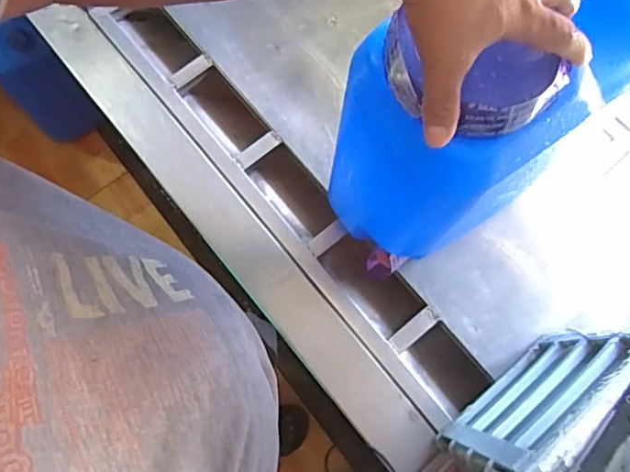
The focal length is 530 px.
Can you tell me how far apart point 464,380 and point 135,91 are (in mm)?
693

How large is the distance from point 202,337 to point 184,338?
17 mm

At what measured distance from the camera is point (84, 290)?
0.992ft

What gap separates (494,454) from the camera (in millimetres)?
544

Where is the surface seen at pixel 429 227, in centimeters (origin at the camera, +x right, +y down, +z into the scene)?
(11.6, -0.9, 54.0)

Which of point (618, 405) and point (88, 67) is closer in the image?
point (618, 405)

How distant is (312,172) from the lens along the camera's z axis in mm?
804

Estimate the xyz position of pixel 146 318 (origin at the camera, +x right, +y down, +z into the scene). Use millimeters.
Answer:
(-105, 51, 330)

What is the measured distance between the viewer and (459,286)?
78.0cm

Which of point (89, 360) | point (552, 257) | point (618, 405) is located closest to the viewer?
point (89, 360)

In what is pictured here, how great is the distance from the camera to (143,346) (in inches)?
12.43

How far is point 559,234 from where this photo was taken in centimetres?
81.2

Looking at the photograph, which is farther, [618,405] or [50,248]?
[618,405]

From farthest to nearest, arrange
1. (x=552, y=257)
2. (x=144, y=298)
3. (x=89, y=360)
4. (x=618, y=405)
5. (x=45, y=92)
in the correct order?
(x=45, y=92) > (x=552, y=257) > (x=618, y=405) > (x=144, y=298) > (x=89, y=360)

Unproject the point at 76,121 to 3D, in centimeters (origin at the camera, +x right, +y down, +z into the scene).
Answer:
(-60.6, -29.2, 132.6)

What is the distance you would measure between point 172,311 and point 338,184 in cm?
35.1

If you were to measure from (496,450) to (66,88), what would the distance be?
1.196 metres

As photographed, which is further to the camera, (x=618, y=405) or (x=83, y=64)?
(x=83, y=64)

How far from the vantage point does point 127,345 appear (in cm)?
30.8

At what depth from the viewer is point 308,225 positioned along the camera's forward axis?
822mm

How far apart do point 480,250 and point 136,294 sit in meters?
0.584

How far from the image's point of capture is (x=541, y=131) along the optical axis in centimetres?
40.6

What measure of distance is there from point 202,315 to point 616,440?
1.232 feet
